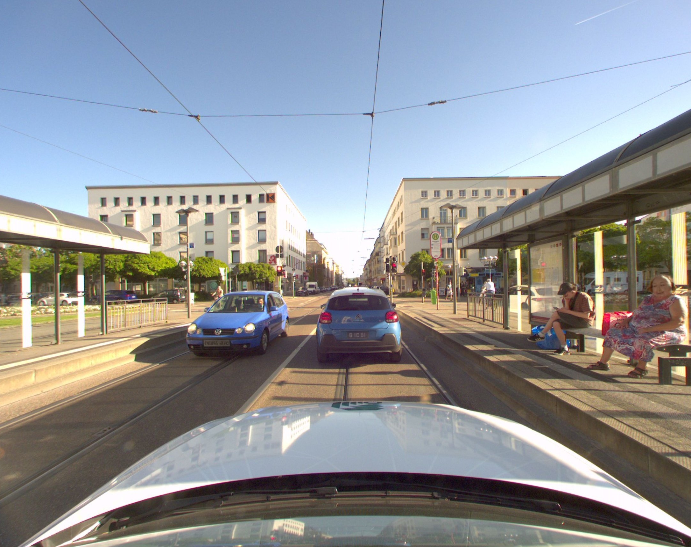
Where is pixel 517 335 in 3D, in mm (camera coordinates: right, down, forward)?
(4036, 1436, 7095)

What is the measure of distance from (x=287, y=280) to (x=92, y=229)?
48.5 metres

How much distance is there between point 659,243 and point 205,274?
7561 cm

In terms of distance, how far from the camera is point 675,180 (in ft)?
12.8

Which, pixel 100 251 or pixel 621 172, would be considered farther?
pixel 100 251

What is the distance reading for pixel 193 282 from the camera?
133 feet

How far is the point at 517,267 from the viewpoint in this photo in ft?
26.0

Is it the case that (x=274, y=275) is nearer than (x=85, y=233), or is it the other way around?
(x=85, y=233)

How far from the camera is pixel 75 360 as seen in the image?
5.58 meters

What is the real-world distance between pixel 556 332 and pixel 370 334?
3239mm

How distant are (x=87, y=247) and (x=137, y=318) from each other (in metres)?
3.52

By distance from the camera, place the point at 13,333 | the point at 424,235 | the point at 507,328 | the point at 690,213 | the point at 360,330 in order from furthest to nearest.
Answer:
the point at 690,213, the point at 424,235, the point at 13,333, the point at 507,328, the point at 360,330

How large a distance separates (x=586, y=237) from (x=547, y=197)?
42.2 metres

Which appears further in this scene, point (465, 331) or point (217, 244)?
point (217, 244)

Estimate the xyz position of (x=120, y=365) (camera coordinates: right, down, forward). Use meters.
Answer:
(-4.56, 1.84, 6.31)

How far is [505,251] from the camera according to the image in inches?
333

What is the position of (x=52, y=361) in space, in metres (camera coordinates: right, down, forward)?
(-5.00, 1.49, 5.35)

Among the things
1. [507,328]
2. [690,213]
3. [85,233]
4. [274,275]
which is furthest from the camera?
[690,213]

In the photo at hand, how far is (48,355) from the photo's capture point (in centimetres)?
597

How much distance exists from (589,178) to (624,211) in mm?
1640

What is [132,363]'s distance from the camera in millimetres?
6410

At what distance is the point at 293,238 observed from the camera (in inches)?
2401

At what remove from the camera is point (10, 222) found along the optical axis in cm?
534
